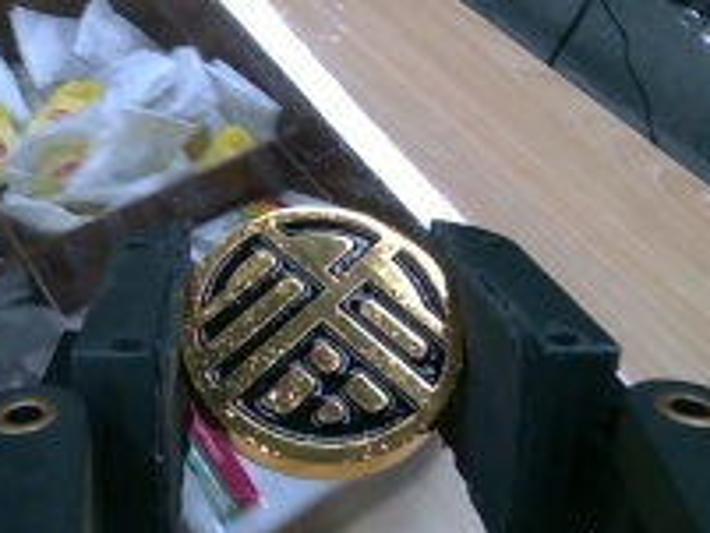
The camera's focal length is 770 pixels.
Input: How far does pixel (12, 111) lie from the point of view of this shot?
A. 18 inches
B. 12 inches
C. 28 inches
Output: B
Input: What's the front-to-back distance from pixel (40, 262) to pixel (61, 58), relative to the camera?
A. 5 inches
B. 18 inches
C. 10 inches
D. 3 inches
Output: D
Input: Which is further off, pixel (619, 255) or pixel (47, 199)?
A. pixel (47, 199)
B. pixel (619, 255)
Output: B
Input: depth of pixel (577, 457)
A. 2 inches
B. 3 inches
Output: B
